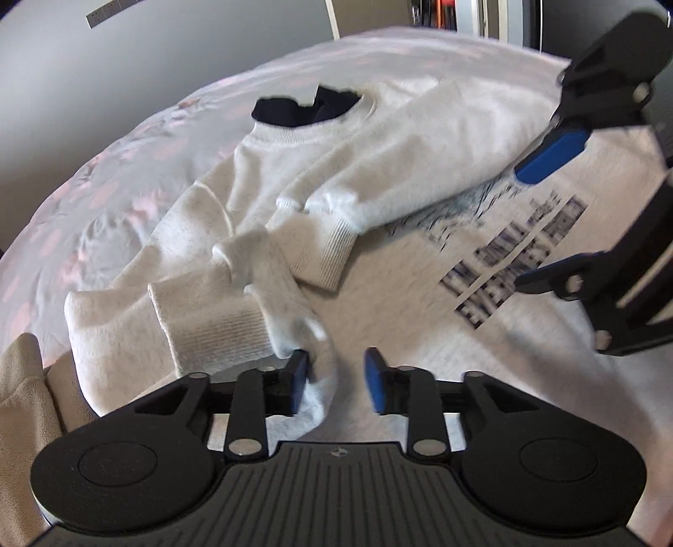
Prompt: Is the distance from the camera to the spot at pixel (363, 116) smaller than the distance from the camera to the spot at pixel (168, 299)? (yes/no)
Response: no

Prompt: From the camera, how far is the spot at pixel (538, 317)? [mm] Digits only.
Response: 191

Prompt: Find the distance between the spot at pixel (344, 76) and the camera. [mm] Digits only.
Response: 543

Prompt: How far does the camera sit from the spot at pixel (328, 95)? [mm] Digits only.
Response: 349

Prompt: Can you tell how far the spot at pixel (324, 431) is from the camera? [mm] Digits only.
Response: 172

